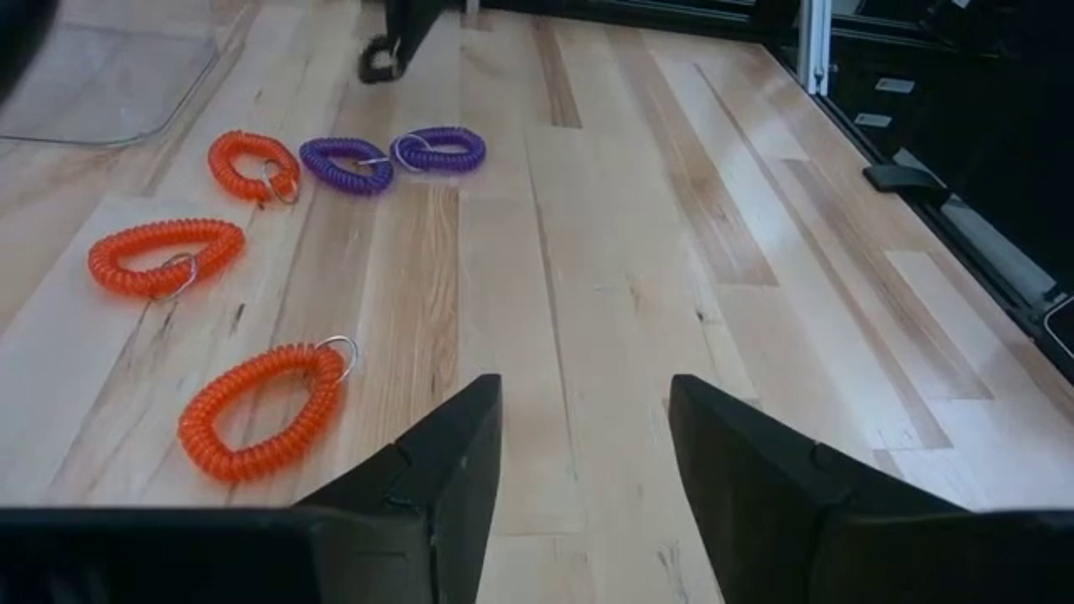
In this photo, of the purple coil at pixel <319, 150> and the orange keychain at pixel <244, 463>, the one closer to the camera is the orange keychain.
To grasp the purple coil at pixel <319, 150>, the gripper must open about 5.4 centimeters.
